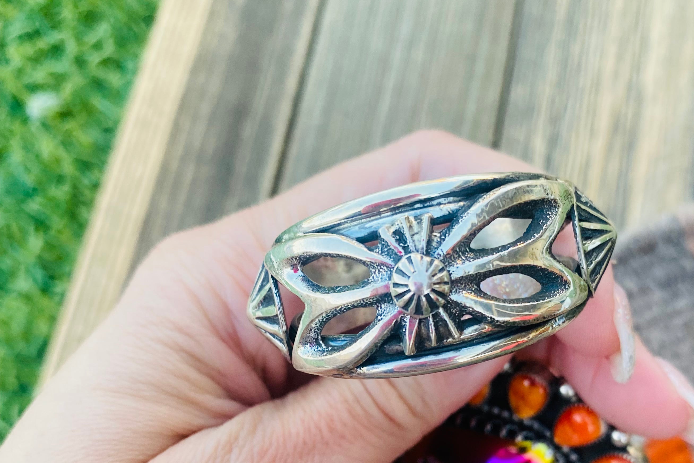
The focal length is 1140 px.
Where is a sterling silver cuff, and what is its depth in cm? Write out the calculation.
Position in the image: (431, 275)
Edge pixels: (248, 313), (614, 233)
Size in the image = √((614 − 248)² + (313 − 233)²) = 375 px
True size ≈ 5.2 cm
Distance = focal length × true size / size in the image = 1140 × 5.2 / 375 = 15.8 cm
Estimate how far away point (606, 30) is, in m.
0.286
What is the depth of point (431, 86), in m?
0.291
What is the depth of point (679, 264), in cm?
26.5
